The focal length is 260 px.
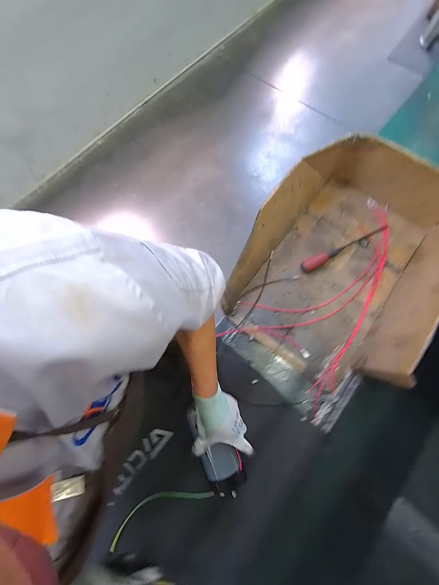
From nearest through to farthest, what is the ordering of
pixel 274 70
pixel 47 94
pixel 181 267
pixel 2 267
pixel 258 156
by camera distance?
pixel 2 267 < pixel 181 267 < pixel 47 94 < pixel 258 156 < pixel 274 70

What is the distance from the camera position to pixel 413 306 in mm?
573

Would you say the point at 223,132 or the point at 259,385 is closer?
the point at 259,385

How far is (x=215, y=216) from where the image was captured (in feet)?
5.233

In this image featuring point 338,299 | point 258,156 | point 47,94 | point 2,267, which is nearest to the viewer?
point 2,267

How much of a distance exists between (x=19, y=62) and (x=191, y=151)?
91.5cm

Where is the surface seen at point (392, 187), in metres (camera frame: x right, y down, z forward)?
(0.454, -0.275, 0.684)

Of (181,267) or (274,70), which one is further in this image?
(274,70)

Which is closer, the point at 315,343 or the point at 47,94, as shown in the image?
the point at 315,343

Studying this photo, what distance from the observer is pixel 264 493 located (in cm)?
52.2

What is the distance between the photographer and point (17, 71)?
3.839ft

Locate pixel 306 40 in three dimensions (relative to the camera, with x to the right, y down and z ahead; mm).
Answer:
(638, -1856, 1920)

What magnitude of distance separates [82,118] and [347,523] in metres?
2.115

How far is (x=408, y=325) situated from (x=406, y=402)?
0.178 m

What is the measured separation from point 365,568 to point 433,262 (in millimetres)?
646

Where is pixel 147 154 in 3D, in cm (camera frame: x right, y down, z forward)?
(-47.6, -90.9, 171.7)

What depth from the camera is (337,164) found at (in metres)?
0.724

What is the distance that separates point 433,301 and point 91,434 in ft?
2.074

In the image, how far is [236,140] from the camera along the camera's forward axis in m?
1.766

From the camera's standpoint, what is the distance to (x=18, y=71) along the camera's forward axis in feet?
3.846

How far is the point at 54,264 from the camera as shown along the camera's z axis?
0.465 feet

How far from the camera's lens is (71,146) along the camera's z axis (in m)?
1.613

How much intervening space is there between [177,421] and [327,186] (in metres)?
0.741
